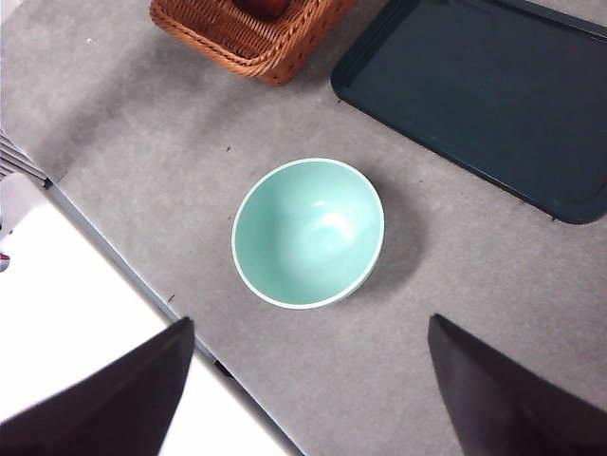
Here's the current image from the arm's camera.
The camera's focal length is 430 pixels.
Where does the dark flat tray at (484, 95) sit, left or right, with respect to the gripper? right
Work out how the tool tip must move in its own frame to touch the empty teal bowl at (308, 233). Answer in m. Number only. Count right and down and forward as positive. (-0.002, 0.071, 0.249)
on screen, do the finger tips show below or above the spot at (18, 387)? Above
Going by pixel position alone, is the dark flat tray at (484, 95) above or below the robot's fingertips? Above
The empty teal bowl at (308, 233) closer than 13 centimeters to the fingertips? No
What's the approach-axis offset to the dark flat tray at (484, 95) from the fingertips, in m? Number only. 0.282
